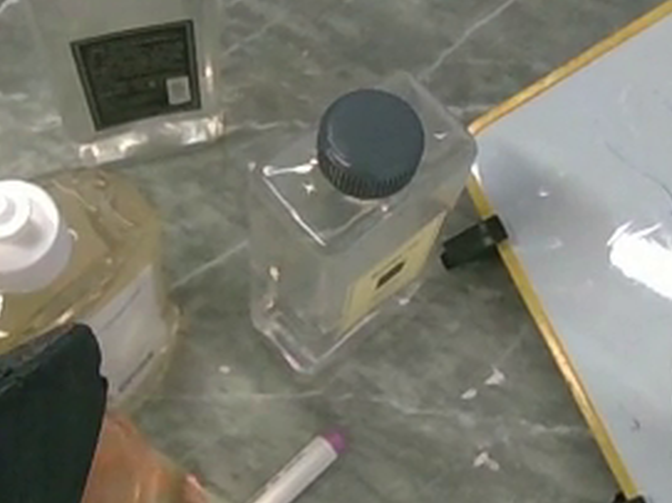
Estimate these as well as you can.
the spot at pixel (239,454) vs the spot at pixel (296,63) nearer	The spot at pixel (239,454)
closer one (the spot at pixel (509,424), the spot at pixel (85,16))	The spot at pixel (85,16)
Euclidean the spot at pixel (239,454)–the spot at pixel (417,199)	177 mm
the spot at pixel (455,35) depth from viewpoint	553 mm
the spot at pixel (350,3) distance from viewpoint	555 mm
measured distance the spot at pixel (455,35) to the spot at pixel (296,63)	93 mm
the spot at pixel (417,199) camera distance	340 mm
